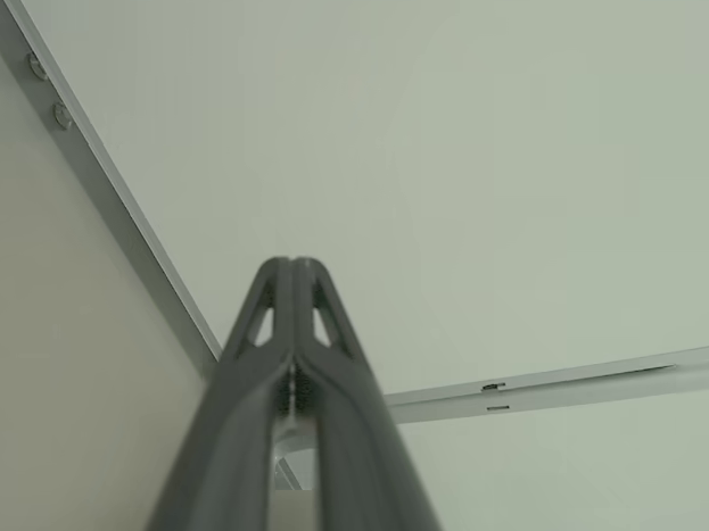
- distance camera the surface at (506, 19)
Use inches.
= 23.0
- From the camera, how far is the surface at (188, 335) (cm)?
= 94.7
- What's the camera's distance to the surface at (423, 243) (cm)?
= 75.8
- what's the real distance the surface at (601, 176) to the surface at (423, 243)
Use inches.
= 8.7
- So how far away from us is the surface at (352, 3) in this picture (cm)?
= 57.9
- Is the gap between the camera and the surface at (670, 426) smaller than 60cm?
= no
